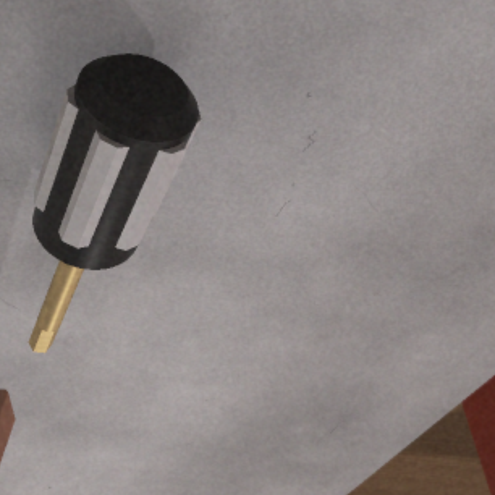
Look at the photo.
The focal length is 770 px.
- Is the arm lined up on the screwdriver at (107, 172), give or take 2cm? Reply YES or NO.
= NO.
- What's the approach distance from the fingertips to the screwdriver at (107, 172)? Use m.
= 0.026
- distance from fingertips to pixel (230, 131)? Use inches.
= 2.3
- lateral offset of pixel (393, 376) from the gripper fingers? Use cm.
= 3.8 right
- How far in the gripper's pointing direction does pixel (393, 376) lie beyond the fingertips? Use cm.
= 8.6
